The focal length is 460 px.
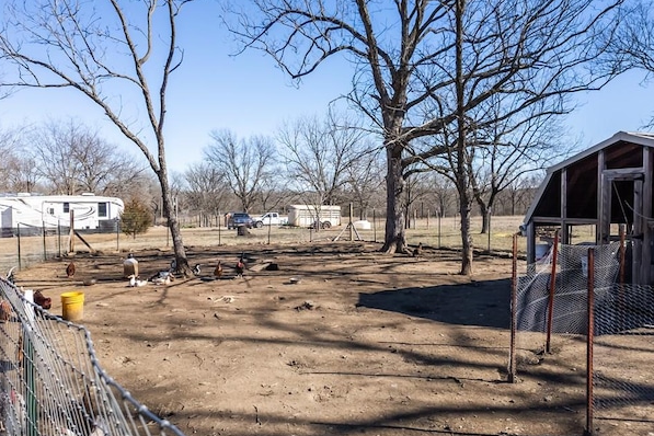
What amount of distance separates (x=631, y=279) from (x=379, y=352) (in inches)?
257

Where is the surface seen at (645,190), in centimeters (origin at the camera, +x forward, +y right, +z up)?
(867, 602, 53)

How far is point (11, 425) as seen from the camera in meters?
3.66

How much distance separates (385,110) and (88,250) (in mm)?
16233

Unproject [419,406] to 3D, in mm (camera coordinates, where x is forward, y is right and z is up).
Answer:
(4756, 952, -1954)

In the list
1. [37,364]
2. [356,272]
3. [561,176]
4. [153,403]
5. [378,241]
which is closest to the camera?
[37,364]

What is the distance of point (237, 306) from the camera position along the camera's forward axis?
9635 millimetres

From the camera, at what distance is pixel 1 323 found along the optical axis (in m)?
7.18

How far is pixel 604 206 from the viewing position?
31.8 feet

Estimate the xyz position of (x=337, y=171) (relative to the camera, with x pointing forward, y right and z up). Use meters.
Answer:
(43.39, 1.03, 4.36)

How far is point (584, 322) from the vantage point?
25.7 ft

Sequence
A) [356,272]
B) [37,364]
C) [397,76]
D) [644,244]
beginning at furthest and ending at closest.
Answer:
[397,76]
[356,272]
[644,244]
[37,364]

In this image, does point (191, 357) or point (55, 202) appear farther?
point (55, 202)

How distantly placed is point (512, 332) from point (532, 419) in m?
1.07

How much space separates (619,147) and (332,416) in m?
8.37

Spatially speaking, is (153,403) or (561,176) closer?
(153,403)

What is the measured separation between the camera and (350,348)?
6755mm

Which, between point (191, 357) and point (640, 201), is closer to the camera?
point (191, 357)

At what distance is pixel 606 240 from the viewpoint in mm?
9731

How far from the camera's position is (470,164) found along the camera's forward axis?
608 inches

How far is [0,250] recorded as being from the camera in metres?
23.3

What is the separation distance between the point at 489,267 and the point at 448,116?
5183 millimetres

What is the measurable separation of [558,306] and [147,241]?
2673 centimetres
